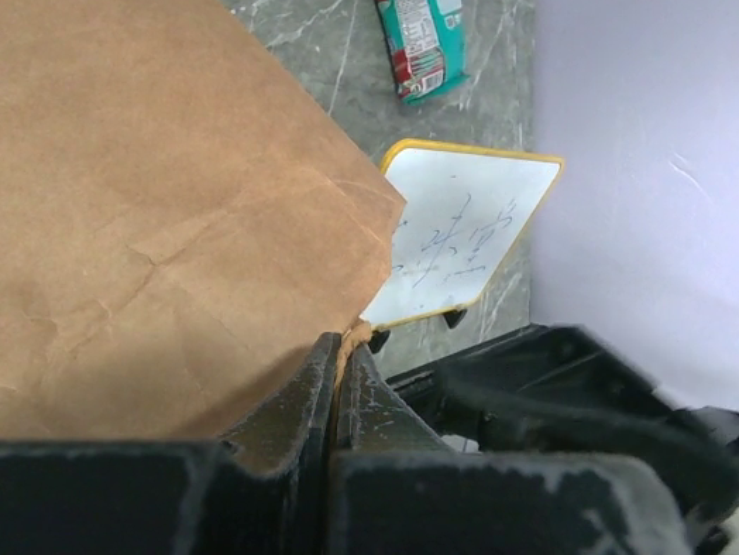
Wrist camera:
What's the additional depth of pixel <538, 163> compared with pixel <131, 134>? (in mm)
413
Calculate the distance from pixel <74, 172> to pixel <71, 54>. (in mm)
34
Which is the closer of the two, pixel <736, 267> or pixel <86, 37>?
pixel <86, 37>
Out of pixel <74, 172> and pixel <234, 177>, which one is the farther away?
pixel <234, 177>
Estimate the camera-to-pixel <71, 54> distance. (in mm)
152
